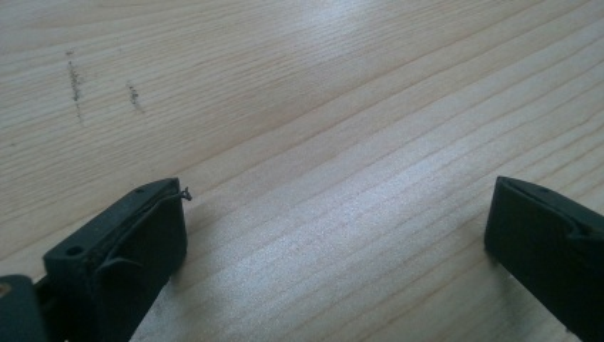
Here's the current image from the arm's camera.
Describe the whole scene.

A pale surface with a wood-grain pattern fills the view, and there is nothing between the two dark gripper fingers at the lower left and lower right. A couple of short dark marks are on the surface toward the upper left, and light reflects softly off it.

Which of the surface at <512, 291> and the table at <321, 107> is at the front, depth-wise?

The surface at <512, 291>.

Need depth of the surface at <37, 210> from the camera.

~102mm.

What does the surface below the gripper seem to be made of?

It seems to be made of light wood, or a laminate with a wood-grain look.

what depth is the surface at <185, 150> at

~113mm.

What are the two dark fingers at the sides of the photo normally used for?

They are normally used to close on an object so the gripper can hold it and pick it up.

